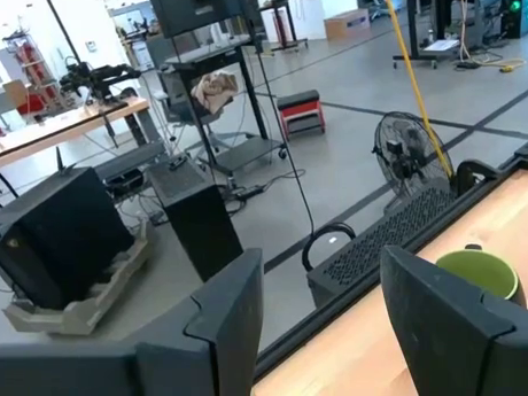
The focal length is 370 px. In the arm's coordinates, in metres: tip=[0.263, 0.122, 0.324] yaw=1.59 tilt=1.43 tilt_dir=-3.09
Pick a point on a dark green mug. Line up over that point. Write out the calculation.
Dark green mug: at (480, 268)
Where the gripper would land: below the picture
Gap right in the picture: about 0.159 m
Gap up in the picture: about 0.233 m
Picture right, in the arm's axes = (cos(yaw), sin(yaw)) = (cos(1.59), sin(1.59)) = (-0.019, 1.000)
Picture up, in the arm's axes = (-sin(yaw), cos(yaw)) = (-1.000, -0.019)
Move = gap right * picture right + gap up * picture up = 0.159 * (-0.019, 1.000) + 0.233 * (-1.000, -0.019) = (-0.236, 0.155) m
Goal = tip + move = (0.263, 0.122) + (-0.236, 0.155) = (0.027, 0.277) m
Distance to move = sqrt((-0.236)^2 + 0.155^2) = 0.282 m
Lined up to begin with (within 0.02 m)? 0.282 >= 0.02, so no
